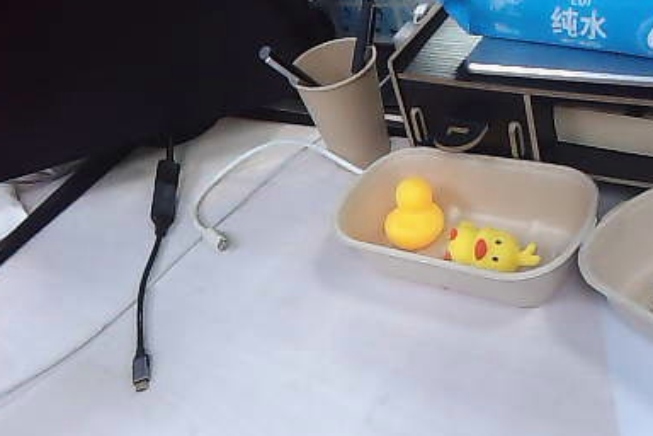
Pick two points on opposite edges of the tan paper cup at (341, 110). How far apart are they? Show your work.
Physical size ≈ 10.1 cm
Endpoints: (331, 42), (350, 161)
Size in pixels = √((350 − 331)² + (161 − 42)²) = 121 px
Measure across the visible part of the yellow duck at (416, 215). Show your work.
Physical size ≈ 3.7 cm
Endpoints: (396, 207), (442, 225)
Size in pixels = √((442 − 396)² + (225 − 207)²) = 49 px
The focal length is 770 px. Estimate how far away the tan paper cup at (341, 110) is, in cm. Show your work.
Depth = focal length × physical size ÷ size in pixels = 770 × 10.1 ÷ 121 = 64.3 cm
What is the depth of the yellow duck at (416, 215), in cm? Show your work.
Depth = focal length × physical size ÷ size in pixels = 770 × 3.7 ÷ 49 = 58.1 cm
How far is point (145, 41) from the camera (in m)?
0.65
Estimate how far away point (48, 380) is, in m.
0.59
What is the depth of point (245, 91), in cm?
69.6
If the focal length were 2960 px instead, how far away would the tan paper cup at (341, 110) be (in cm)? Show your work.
Depth = focal length × physical size ÷ size in pixels = 2960 × 10.1 ÷ 121 = 247.1 cm
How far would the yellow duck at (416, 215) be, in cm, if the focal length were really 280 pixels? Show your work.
Depth = focal length × physical size ÷ size in pixels = 280 × 3.7 ÷ 49 = 21.1 cm
